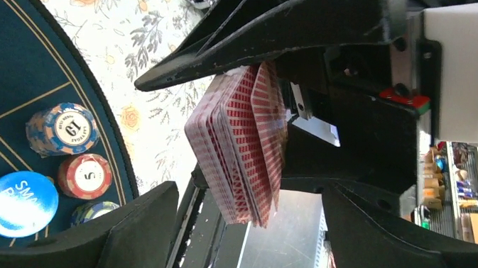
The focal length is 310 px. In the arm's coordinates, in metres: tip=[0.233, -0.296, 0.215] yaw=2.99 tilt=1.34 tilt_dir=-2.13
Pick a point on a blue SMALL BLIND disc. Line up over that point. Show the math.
Blue SMALL BLIND disc: pixel (18, 201)
Where the gripper would land: (251, 183)
Gap right in the image ≈ -0.020 m
Gap up in the image ≈ -0.007 m
Image right, in the arm's axes = (cos(yaw), sin(yaw)) = (cos(2.99), sin(2.99)) = (-0.989, 0.151)
Image up, in the arm's axes = (-sin(yaw), cos(yaw)) = (-0.151, -0.989)
Move = gap right · image right + gap up · image up = -0.020 · (-0.989, 0.151) + (-0.007) · (-0.151, -0.989) = (0.021, 0.004) m
Goal = tip + move = (0.233, -0.296) + (0.021, 0.004) = (0.254, -0.292) m
Length of the move = √(0.021² + 0.004²) = 0.021 m
Lined up before moving (within 0.02 m)? 0.021 ≥ 0.02, so no
